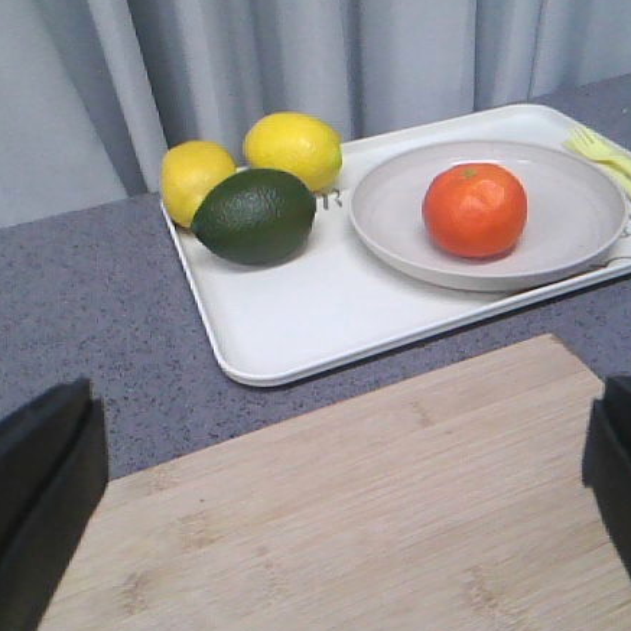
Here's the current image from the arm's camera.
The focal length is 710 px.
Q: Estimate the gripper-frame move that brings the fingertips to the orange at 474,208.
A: 8.8cm right, 5.6cm down, 34.2cm forward
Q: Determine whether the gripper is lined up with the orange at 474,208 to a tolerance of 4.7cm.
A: No
